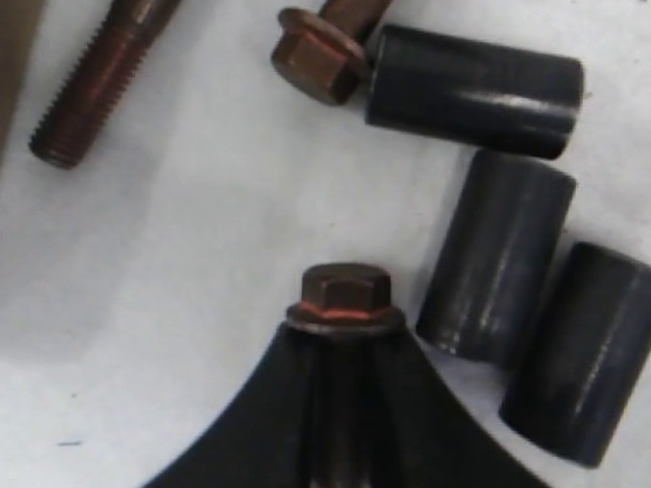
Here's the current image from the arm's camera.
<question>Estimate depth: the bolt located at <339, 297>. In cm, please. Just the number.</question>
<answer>11.0</answer>
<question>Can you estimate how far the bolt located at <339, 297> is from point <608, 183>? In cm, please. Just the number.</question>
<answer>5.5</answer>
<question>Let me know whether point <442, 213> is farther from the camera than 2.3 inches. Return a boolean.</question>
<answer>True</answer>
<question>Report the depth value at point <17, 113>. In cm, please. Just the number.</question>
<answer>12.3</answer>
